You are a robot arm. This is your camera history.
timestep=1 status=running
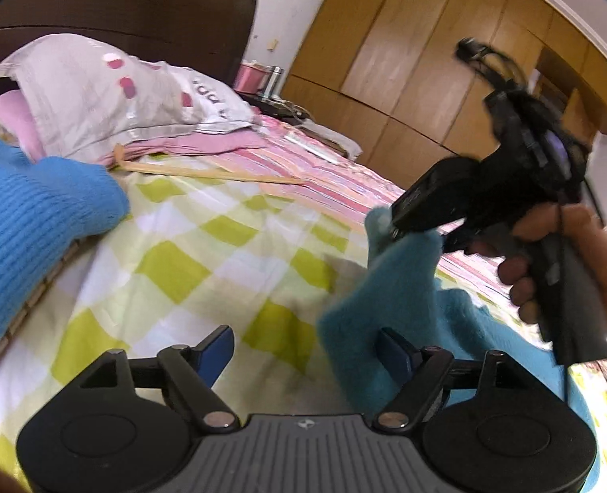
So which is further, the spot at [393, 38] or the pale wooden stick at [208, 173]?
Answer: The spot at [393, 38].
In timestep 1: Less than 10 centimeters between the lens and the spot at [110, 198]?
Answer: No.
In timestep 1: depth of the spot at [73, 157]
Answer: Approximately 26 centimeters.
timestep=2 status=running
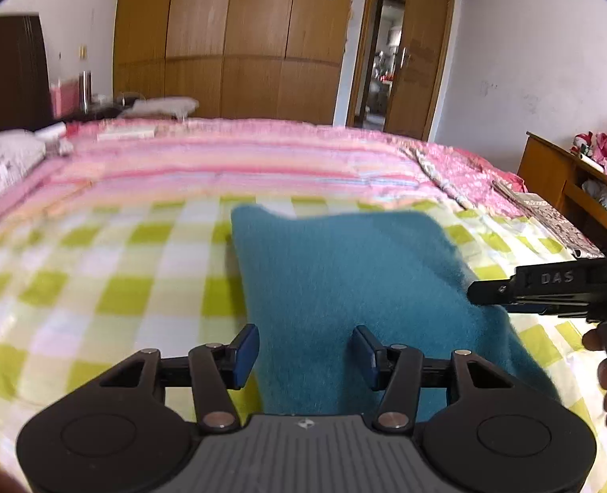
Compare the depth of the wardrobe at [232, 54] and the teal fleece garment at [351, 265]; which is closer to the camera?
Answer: The teal fleece garment.
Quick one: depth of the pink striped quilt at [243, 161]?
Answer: Approximately 61 centimeters.
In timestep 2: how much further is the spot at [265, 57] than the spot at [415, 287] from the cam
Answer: Approximately 151 centimeters.
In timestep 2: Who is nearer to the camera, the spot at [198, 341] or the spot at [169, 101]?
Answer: The spot at [198, 341].
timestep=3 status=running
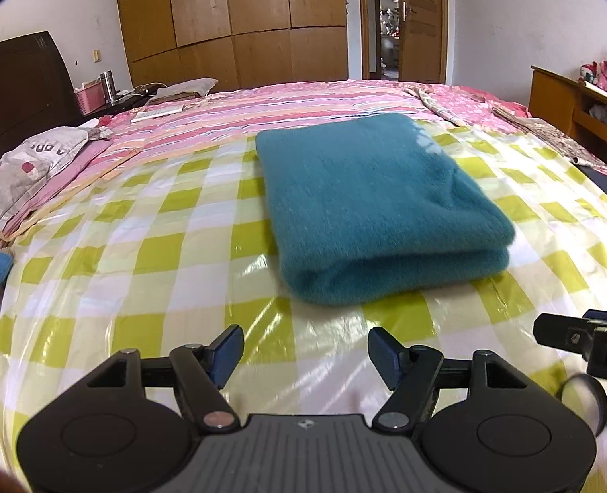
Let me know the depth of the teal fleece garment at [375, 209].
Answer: Approximately 22 centimeters.
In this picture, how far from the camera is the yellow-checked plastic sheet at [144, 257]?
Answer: Approximately 29 centimeters.
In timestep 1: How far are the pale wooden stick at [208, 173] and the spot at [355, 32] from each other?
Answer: Approximately 200 centimeters.
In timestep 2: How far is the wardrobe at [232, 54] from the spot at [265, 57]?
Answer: Approximately 23 centimeters.
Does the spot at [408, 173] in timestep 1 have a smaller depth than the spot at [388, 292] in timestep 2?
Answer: No.
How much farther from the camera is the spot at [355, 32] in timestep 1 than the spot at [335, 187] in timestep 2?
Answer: 119 centimeters.
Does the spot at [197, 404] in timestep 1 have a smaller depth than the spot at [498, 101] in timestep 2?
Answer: Yes.
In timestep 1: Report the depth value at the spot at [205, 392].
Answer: Approximately 7 centimeters.
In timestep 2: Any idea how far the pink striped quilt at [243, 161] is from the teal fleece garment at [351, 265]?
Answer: Approximately 47 centimeters.
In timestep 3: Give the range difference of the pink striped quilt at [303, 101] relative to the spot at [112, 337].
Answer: Approximately 58 centimeters.
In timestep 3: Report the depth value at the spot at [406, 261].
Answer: Approximately 22 centimeters.
